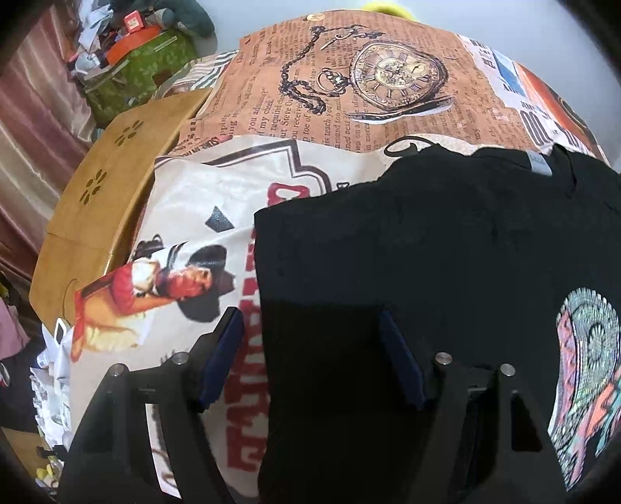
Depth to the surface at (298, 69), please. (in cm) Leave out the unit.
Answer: 25.2
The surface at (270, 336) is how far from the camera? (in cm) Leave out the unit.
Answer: 11.2
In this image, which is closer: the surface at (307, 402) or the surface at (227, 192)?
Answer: surface at (307, 402)
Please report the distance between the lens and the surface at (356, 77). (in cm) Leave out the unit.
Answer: 24.8
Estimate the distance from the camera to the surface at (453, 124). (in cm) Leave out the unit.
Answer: 18.8
